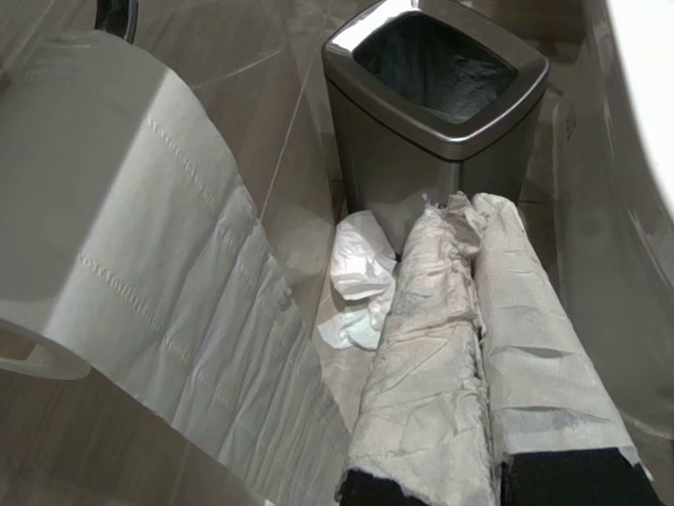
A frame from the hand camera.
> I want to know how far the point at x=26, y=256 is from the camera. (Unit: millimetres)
196
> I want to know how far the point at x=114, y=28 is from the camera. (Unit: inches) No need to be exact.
9
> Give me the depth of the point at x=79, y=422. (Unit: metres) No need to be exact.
0.38
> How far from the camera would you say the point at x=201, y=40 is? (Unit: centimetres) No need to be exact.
45
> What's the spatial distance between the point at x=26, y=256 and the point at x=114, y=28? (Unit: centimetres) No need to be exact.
10
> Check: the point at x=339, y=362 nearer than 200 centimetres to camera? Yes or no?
yes
